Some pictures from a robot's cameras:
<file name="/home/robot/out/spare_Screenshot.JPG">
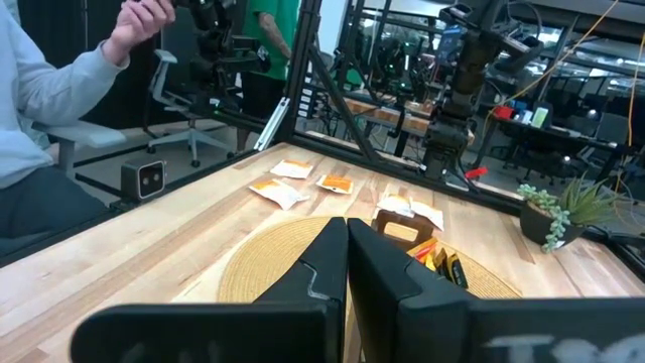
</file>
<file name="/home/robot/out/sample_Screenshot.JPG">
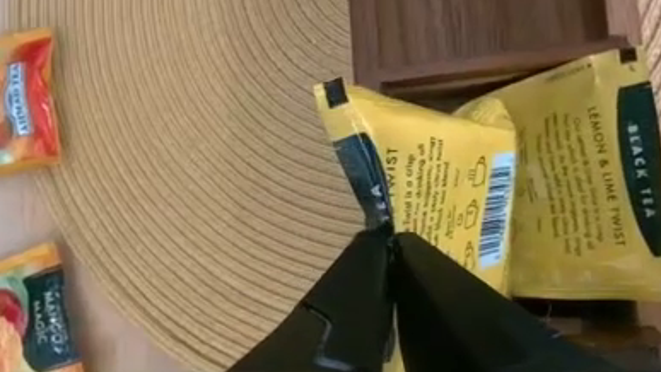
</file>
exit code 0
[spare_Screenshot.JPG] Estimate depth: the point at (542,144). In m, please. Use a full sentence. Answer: The camera's distance to the point at (542,144) comes out to 3.60 m.
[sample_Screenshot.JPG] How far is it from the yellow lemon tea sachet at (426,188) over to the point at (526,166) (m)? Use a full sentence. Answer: The distance separating the yellow lemon tea sachet at (426,188) and the point at (526,166) is roughly 0.05 m.
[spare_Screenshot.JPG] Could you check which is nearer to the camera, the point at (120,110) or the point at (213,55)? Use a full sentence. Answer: In the depth comparison of the point at (120,110) and the point at (213,55), the closer one is the point at (213,55).
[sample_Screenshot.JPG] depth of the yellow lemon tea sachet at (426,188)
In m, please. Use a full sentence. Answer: From where the picture was taken, the yellow lemon tea sachet at (426,188) is about 0.12 m away.
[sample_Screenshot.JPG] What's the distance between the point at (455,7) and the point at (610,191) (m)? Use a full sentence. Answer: Taking depth into account, the point at (455,7) and the point at (610,191) are 0.09 m apart.
